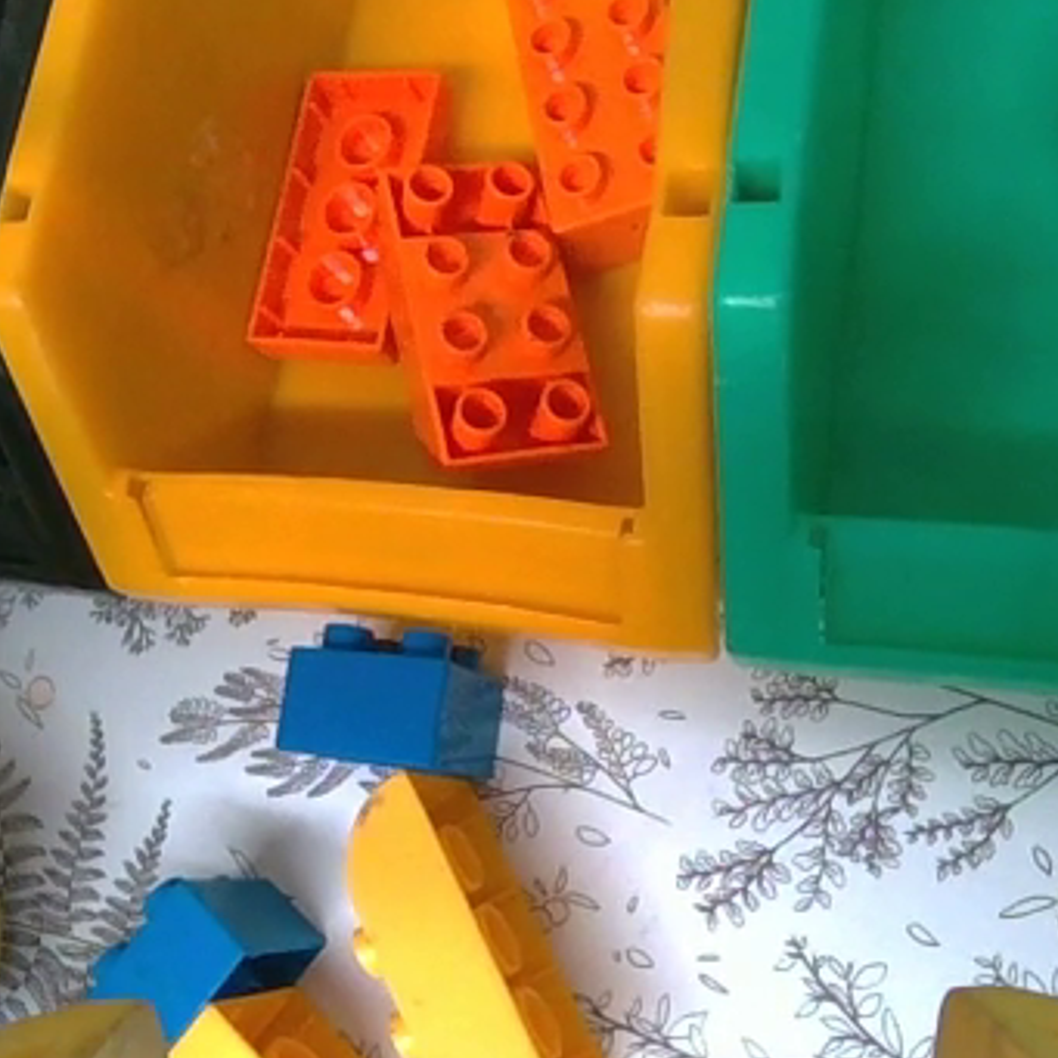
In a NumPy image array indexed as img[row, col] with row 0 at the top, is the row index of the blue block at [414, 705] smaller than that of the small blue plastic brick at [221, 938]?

Yes

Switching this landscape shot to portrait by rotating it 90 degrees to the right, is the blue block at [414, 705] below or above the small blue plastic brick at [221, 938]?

Below

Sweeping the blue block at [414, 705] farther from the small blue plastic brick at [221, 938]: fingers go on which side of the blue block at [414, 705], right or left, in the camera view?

Left

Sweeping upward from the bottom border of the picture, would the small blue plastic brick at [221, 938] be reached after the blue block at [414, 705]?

No

